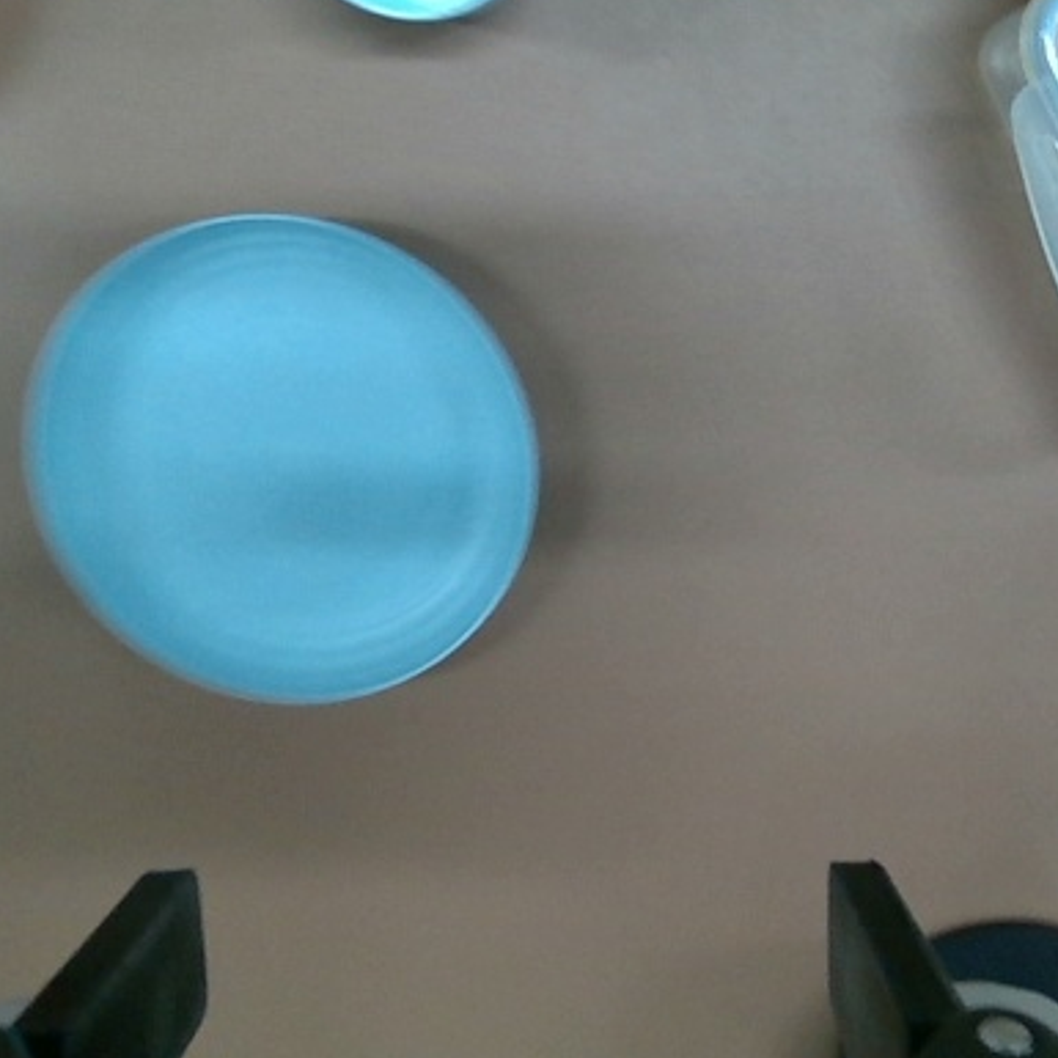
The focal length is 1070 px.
> One statement says the light blue plate at pixel (287, 460) is right of the image centre; another says it is left. Which should be rejected, the first or the second?
The first.
> Which half of the photo could you skip when looking for the part of the light blue plate at pixel (287, 460), left or right?
Right.
